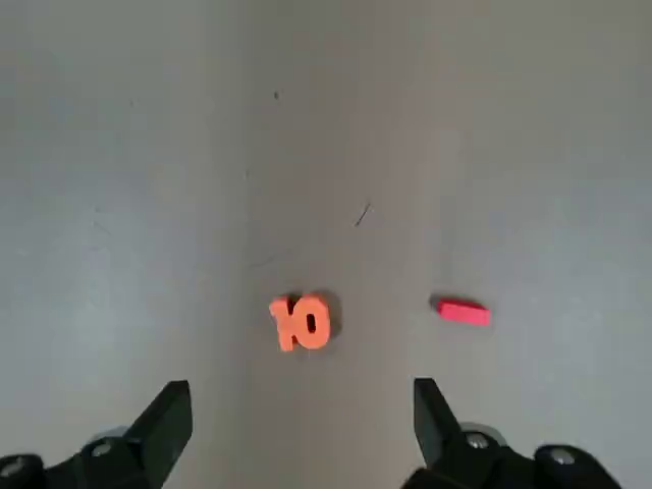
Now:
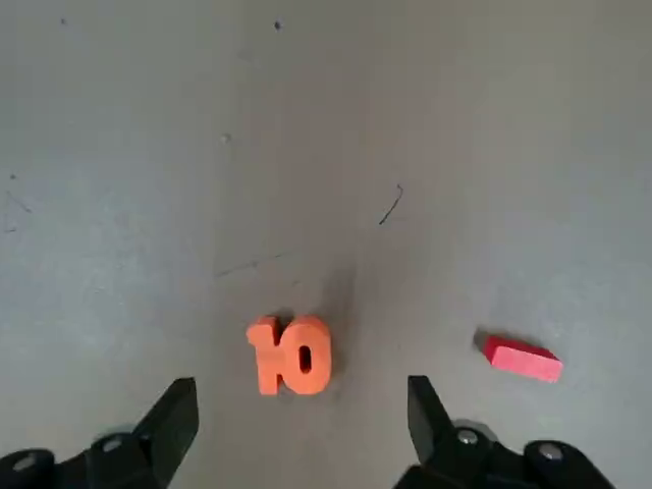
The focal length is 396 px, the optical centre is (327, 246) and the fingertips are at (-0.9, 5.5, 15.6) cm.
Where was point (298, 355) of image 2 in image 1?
[306, 321]
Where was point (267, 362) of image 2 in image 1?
[284, 327]
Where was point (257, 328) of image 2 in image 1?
[276, 304]
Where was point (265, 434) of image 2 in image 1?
[285, 380]
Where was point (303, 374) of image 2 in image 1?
[310, 334]
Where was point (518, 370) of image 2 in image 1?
[458, 319]
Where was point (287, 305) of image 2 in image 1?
[296, 287]
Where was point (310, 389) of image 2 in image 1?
[316, 344]
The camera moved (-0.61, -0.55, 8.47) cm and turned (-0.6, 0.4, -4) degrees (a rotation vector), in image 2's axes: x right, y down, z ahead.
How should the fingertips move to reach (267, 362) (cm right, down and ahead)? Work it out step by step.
Same point in image 1: (284, 327)
Lens distortion: small
With the camera's turn undone = (284, 327) rotated by (0.6, -0.4, 4) degrees = (276, 319)
Disparity in y = 319 - 362 = -43 px
Pixels from centre = 319 - 246 = 73 px
Depth = (focal length * move down - pixels from centre * move ahead) / disparity = (396 * (-0.55) - 73 * 8.47) / (-43) = (-217.8 - 618.31) / (-43) = -836.11 / (-43) = 19.4 cm
Right of the camera = (x - centre x) * depth / focal length = (267 - 327) * 19.4 / 396 = -2.9 cm
Down from the camera = (y - centre y) * depth / focal length = (362 - 246) * 19.4 / 396 = 5.7 cm
From the fingertips = (right, down, depth) - fingertips = (-2.9, 5.7, 19.4) - (-0.9, 5.5, 15.6) = (-2.0, 0.2, 3.8) cm
Between the fingers? no
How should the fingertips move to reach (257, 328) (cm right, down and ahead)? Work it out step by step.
Same point in image 1: (276, 304)
Lens distortion: small
With the camera's turn undone = (276, 304) rotated by (0.6, -0.4, 4) degrees = (269, 296)
Disparity in y = 296 - 328 = -32 px
Pixels from centre = 296 - 246 = 50 px
Depth = (focal length * move down - pixels from centre * move ahead) / disparity = (396 * (-0.55) - 50 * 8.47) / (-32) = (-217.8 - 423.5) / (-32) = -641.3 / (-32) = 20.0 cm
Right of the camera = (x - centre x) * depth / focal length = (257 - 327) * 20.0 / 396 = -3.5 cm
Down from the camera = (y - centre y) * depth / focal length = (328 - 246) * 20.0 / 396 = 4.1 cm
From the fingertips = (right, down, depth) - fingertips = (-3.5, 4.1, 20.0) - (-0.9, 5.5, 15.6) = (-2.6, -1.4, 4.4) cm
Between the fingers? no
